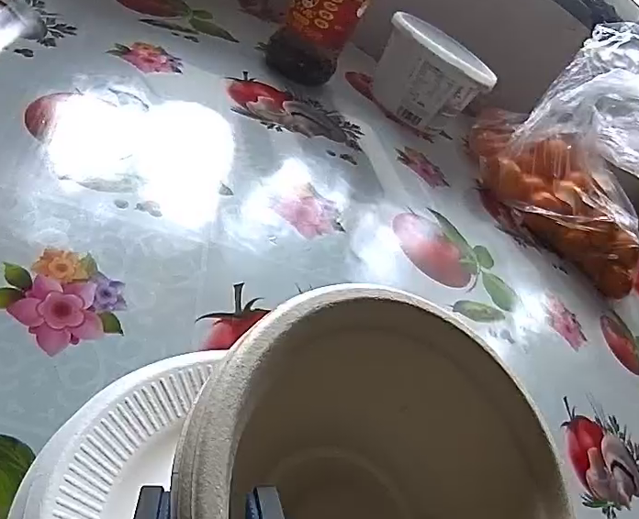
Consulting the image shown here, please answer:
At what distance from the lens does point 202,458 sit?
102 mm

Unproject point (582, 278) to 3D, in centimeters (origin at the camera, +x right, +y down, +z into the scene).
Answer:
(27.2, 0.9, 53.7)

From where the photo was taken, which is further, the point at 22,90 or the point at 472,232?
the point at 472,232

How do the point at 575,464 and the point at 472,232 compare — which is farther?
the point at 472,232

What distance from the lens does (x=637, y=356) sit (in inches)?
19.57

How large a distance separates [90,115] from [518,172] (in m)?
0.387

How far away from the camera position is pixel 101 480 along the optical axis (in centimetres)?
15.7

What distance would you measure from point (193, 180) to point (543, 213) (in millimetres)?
346

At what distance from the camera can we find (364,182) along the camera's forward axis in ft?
1.358

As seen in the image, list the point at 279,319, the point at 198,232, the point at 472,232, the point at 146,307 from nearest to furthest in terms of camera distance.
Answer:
the point at 279,319 < the point at 146,307 < the point at 198,232 < the point at 472,232

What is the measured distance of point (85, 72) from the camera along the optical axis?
34.9 centimetres

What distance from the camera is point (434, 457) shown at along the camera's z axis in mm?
176

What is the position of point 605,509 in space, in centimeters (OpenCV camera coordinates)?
(19.7, 15.0, 31.2)

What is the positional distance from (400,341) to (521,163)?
41.1 cm

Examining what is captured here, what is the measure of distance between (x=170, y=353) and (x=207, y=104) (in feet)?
0.727

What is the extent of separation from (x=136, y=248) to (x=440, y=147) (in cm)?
38.4

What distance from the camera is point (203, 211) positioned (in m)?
0.300

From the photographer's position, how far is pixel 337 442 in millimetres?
170

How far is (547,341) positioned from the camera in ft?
1.325

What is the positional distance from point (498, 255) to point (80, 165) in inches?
12.80

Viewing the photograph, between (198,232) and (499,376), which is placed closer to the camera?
(499,376)

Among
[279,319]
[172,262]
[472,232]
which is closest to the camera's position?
[279,319]

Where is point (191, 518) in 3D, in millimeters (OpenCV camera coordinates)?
(-23, 48, 95)
